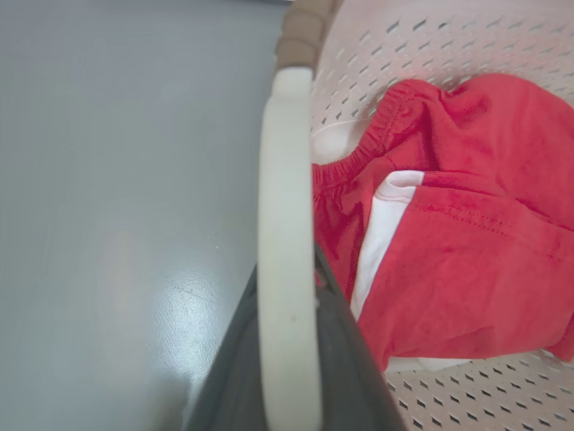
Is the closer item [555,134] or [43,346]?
[555,134]

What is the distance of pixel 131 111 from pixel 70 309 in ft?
0.833

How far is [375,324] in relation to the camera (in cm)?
15.5

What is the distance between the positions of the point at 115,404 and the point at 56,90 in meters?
0.392

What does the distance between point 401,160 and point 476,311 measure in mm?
90

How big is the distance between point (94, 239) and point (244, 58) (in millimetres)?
307

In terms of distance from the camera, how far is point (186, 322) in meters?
0.380

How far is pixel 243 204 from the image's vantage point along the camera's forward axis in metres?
0.393

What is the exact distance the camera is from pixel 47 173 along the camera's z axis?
0.351 m

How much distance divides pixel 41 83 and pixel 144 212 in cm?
20.2

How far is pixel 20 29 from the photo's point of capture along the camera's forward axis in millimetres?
345

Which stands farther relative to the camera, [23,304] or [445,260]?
[23,304]

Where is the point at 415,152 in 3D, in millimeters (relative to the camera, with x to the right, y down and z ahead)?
(72, -35, 160)

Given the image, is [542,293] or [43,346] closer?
[542,293]

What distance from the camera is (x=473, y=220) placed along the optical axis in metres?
0.150

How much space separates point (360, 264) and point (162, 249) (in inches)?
11.63

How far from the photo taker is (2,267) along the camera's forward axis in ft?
1.110

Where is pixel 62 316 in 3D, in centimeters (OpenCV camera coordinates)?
(-26.8, 12.1, 34.9)

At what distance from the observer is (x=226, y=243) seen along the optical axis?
0.390 metres

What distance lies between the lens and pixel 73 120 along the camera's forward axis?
357mm

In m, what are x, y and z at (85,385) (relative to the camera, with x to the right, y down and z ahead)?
(-0.241, 0.204, 0.349)
